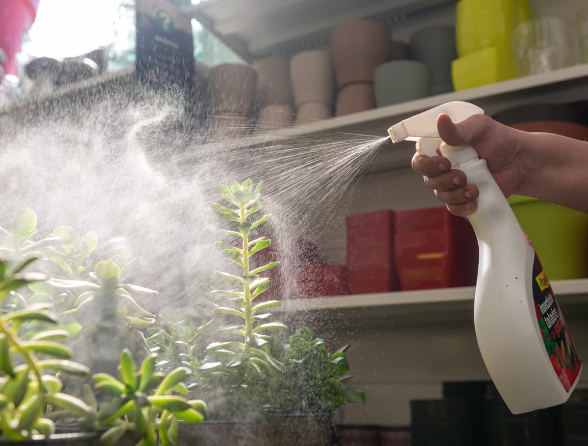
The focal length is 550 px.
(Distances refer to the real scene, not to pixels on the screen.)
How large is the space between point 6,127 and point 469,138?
0.48 meters

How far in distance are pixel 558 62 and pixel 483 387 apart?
2.05ft

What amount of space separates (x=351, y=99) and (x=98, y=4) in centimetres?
61

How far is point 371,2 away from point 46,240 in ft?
4.16

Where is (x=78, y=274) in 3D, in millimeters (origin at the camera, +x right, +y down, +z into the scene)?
(-137, 33, 348)

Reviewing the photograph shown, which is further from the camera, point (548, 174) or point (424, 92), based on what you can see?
point (424, 92)

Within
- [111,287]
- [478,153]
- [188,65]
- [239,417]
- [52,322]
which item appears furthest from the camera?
[188,65]

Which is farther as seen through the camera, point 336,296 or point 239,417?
point 336,296

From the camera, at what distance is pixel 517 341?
1.47 ft

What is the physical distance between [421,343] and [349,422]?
26 centimetres

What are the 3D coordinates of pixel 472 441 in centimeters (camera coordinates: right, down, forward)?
(31, 38, 95)

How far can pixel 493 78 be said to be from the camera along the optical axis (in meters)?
1.05

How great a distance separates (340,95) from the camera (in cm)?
122

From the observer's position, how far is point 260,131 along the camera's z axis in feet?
3.90

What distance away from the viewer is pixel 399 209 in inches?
54.4

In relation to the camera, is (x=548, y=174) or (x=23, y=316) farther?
(x=548, y=174)

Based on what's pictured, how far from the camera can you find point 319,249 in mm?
1077

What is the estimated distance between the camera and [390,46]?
3.99 feet

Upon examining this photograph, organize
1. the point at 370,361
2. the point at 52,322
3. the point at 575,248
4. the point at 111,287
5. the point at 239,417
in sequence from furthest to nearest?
the point at 370,361 → the point at 575,248 → the point at 239,417 → the point at 111,287 → the point at 52,322

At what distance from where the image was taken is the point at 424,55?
1.17m

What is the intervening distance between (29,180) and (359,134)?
0.86 m

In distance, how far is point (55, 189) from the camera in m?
0.49

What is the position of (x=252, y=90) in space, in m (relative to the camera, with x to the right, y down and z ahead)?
(-0.09, -0.28, 1.15)
